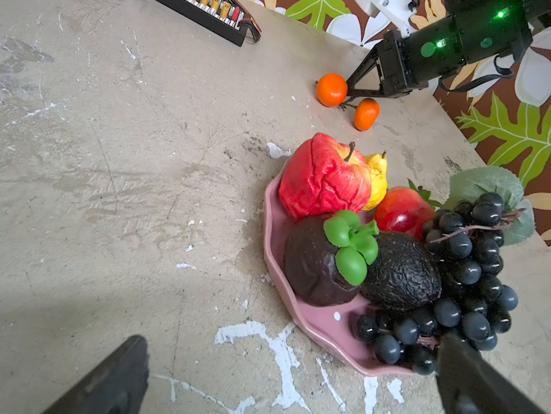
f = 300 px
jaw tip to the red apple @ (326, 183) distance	142 mm
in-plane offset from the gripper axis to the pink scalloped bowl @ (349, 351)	41 mm right / 110 mm down
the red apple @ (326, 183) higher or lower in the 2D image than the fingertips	higher
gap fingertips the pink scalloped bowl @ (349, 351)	141 mm
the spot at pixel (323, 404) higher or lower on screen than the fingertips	lower
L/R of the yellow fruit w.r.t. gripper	right
